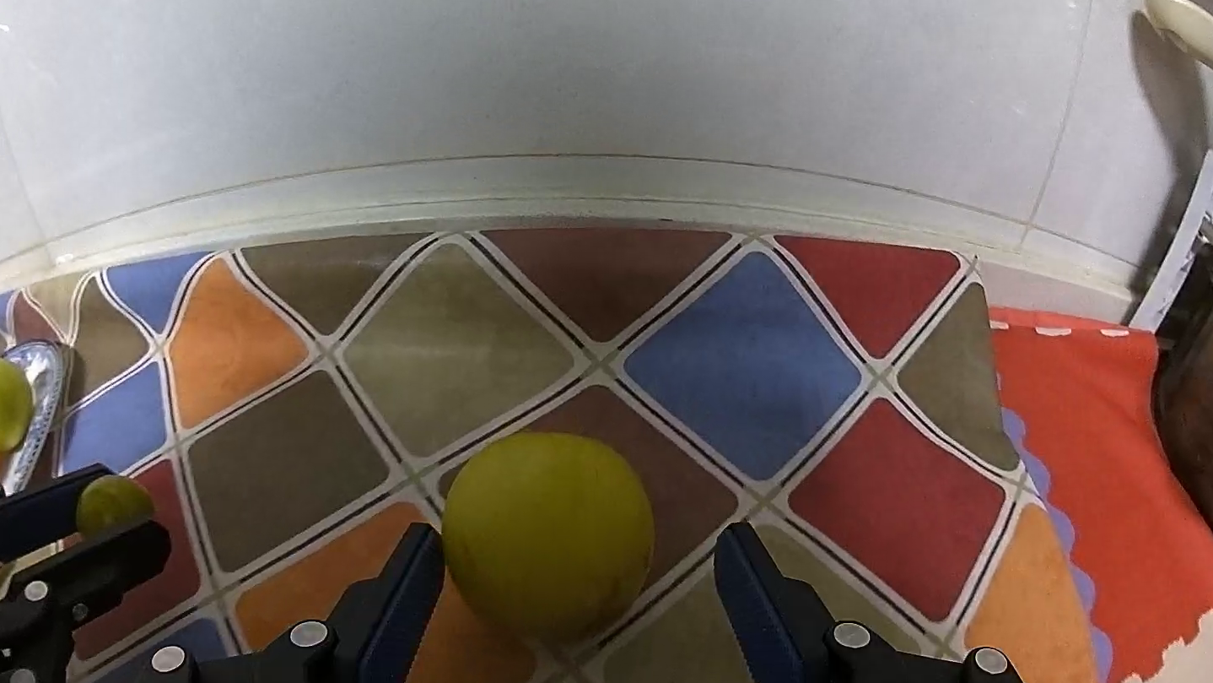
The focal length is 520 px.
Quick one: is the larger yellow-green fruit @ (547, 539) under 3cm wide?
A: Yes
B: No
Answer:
B
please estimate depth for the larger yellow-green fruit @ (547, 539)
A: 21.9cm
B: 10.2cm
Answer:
B
